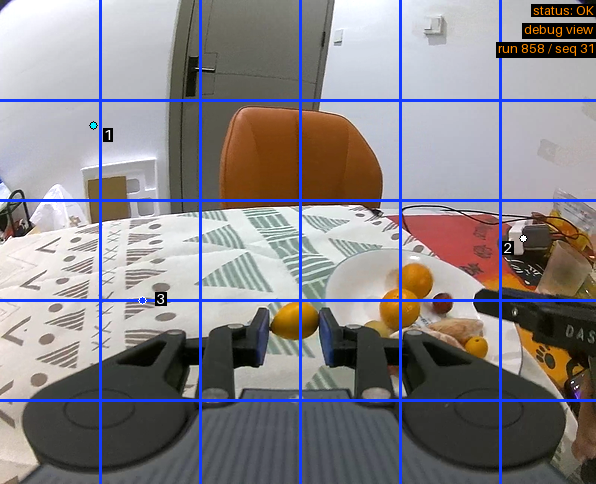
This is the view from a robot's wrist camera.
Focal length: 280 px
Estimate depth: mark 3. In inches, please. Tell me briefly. 9.3 in or so.
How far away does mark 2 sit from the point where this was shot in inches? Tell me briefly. Roughly 17.1 in.
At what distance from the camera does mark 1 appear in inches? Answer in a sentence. The depth is 43.2 in.
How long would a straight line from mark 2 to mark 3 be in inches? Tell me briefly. roughly 26.0 in
